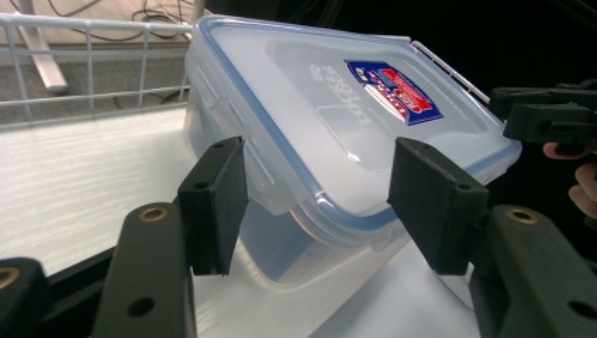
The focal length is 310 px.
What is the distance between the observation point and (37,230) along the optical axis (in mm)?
289

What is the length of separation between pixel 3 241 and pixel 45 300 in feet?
1.002

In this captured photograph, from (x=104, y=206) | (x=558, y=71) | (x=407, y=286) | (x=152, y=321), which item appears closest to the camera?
(x=152, y=321)

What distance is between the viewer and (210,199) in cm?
7.9

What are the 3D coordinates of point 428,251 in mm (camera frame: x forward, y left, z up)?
(88, -38, -24)

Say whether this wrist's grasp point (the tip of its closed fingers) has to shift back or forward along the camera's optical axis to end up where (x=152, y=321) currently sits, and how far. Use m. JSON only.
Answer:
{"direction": "back", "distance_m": 0.064}

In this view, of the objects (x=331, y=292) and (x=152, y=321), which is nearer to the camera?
(x=152, y=321)

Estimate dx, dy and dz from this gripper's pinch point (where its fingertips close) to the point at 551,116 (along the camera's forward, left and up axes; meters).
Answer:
(0.080, -0.150, 0.036)

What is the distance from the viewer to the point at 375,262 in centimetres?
43.0

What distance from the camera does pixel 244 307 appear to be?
0.312 meters

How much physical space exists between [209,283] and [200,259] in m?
0.255

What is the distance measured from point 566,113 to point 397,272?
1.045ft

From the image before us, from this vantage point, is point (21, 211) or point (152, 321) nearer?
point (152, 321)

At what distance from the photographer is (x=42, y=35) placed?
126.9cm

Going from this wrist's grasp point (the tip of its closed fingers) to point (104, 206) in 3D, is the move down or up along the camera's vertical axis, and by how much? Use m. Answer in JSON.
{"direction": "down", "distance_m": 0.039}

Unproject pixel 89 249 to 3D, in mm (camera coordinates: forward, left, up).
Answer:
(296, 204, -79)

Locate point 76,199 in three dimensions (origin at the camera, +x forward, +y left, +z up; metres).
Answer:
(0.325, 0.238, -0.032)

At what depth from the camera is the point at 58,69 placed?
1188 millimetres

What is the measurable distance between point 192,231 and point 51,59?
1545 mm

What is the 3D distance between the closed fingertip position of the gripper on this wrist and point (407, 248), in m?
0.428

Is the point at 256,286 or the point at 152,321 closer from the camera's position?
the point at 152,321

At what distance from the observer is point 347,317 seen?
1.209ft

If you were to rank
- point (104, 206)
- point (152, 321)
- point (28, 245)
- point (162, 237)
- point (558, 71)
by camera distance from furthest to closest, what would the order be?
point (558, 71), point (104, 206), point (28, 245), point (162, 237), point (152, 321)

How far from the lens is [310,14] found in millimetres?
1603

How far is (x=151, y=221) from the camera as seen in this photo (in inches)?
2.87

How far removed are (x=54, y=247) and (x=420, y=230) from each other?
0.334 metres

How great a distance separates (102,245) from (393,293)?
0.361m
